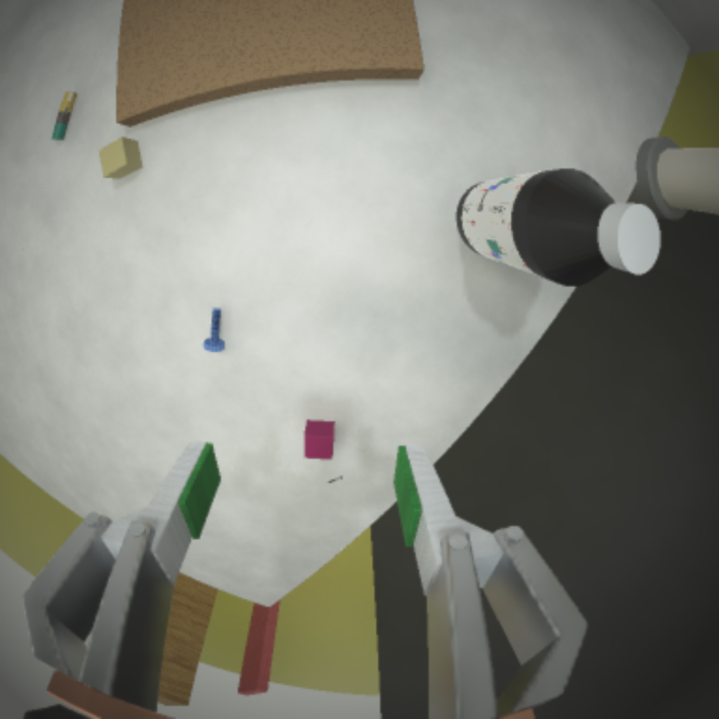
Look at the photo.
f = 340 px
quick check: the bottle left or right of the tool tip Right for the bottle.
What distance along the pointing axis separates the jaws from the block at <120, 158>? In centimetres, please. 16.3cm.
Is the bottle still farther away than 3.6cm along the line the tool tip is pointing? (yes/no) yes
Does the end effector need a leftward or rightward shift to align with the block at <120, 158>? My answer: left.
